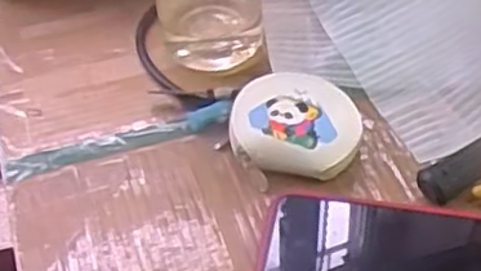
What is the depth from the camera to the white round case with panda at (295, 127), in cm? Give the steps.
Edges: (228, 126), (363, 126)
Physical span parallel to the image plane ≈ 8.5 cm
Span in pixels = 363 - 228 = 135 px
Focal length ≈ 790 px
Depth = focal length · physical span / span in pixels = 790 · 8.5 / 135 = 49.7 cm
